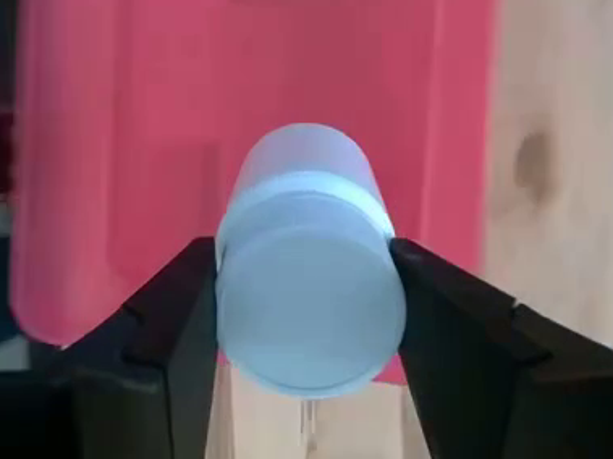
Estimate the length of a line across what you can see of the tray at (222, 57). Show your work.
Actual size ≈ 21.3 cm
Opposite edges: (16, 111), (486, 111)
Size in the image = 486 - 16 = 470 px
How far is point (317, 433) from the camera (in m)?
0.270
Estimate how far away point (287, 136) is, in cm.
13.8
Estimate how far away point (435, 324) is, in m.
0.080
